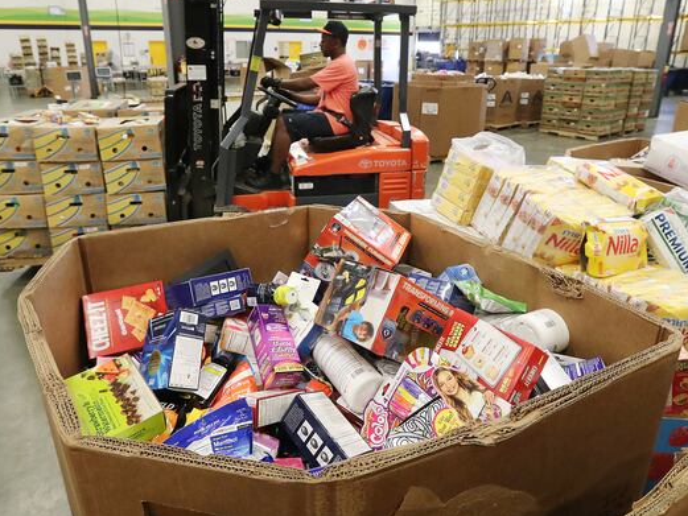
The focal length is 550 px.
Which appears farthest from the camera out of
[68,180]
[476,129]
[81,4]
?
[81,4]

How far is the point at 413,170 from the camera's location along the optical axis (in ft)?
14.0

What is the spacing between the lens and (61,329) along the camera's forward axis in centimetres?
150

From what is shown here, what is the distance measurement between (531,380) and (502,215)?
1211 mm

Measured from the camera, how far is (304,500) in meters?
0.74

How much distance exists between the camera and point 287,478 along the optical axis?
734 millimetres

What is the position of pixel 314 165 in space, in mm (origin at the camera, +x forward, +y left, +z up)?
(4025, 214, 681)

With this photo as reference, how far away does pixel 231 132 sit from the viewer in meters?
3.97

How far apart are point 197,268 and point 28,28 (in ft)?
65.4

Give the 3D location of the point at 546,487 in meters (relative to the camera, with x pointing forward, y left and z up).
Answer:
(1.01, -0.37, -0.43)

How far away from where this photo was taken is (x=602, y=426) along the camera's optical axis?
3.44ft

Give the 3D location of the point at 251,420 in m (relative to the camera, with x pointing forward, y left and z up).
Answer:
(1.23, 0.21, -0.36)

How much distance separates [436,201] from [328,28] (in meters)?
2.25

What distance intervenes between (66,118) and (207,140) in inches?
50.5

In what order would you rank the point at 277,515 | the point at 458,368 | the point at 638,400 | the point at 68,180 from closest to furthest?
1. the point at 277,515
2. the point at 638,400
3. the point at 458,368
4. the point at 68,180

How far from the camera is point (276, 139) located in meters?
4.53

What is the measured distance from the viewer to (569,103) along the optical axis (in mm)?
9806

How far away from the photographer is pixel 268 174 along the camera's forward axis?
4606 millimetres

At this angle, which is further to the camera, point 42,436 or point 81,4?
point 81,4

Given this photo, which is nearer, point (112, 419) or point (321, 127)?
point (112, 419)

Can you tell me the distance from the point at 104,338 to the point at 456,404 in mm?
1065

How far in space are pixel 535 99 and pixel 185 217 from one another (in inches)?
344

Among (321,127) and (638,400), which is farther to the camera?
(321,127)
